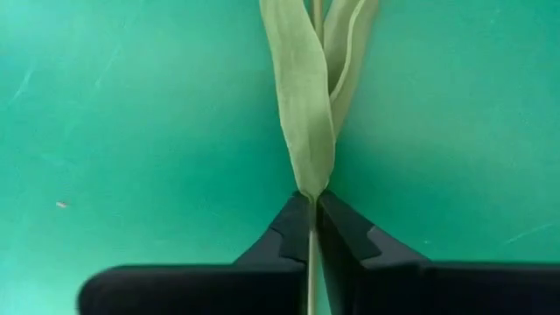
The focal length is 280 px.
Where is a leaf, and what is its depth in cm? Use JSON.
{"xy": [298, 56], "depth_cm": 9.4}
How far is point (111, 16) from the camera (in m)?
0.11
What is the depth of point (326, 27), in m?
0.10
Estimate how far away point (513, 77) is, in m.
0.11
